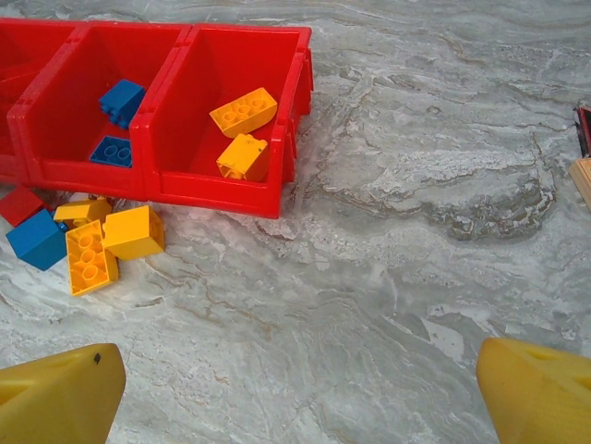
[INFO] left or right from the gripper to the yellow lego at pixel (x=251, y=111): left
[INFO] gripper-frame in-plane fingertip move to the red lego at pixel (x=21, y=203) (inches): left: 9.9, then down: 2.0
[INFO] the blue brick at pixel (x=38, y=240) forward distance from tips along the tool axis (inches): 7.9
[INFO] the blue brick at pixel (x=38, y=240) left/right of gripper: left
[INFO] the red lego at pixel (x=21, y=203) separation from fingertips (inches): 13.7
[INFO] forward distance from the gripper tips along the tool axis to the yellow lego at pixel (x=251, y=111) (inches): 12.3
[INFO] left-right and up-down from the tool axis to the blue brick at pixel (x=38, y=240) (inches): left: 8.7, then down: 2.8
